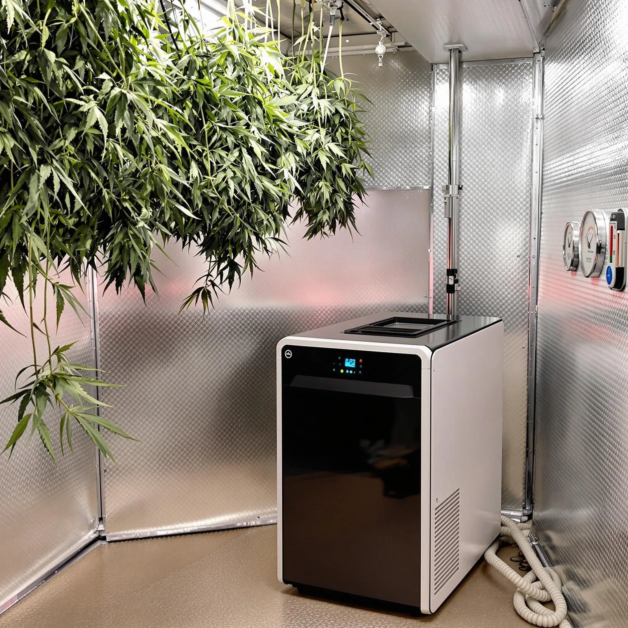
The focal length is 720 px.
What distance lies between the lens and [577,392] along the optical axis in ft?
9.20

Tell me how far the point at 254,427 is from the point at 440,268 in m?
1.32

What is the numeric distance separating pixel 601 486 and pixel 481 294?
5.14ft

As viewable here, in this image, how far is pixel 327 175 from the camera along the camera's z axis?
326 centimetres

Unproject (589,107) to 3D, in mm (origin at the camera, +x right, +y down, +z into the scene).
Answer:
(1007, -755, 2619)

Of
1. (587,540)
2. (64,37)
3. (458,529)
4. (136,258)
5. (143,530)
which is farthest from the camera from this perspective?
(143,530)

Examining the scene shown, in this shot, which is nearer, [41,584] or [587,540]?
[587,540]

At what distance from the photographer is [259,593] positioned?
9.99 ft

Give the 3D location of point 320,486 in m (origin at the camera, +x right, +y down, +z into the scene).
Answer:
(0.03, 0.70, 2.92)

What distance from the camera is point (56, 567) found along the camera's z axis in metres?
3.24

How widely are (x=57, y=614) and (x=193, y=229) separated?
5.37 feet

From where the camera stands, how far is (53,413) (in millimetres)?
3240

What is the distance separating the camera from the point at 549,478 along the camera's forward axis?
3.28 metres

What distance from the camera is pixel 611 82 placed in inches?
91.8

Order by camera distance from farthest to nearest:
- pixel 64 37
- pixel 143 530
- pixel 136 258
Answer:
pixel 143 530, pixel 136 258, pixel 64 37

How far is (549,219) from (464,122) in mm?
780

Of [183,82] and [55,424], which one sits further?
[55,424]

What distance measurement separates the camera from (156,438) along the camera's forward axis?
3.62m

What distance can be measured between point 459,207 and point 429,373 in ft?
4.41

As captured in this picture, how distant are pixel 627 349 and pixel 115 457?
95.5 inches

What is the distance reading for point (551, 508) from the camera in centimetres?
318

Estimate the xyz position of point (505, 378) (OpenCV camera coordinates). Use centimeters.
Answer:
(101, 34, 379)

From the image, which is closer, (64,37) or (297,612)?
(64,37)
